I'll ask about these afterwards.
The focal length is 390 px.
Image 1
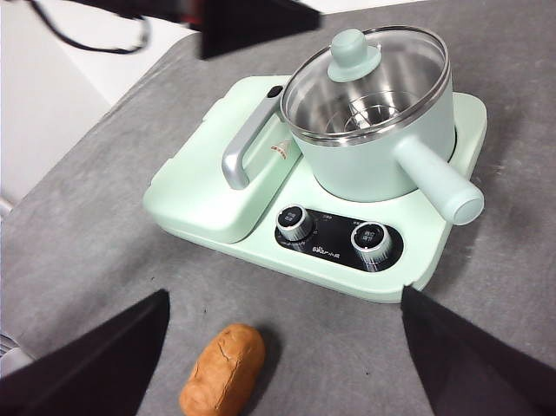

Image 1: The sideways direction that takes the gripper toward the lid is right.
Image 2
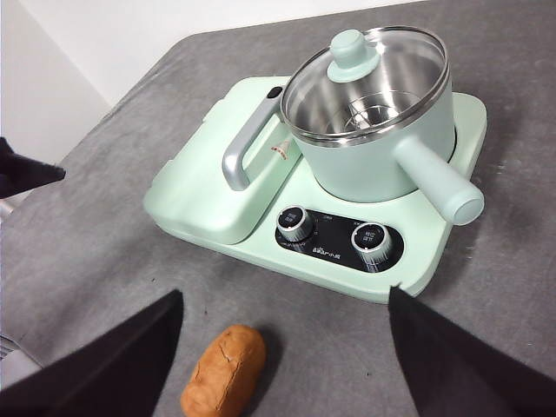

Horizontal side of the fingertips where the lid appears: right
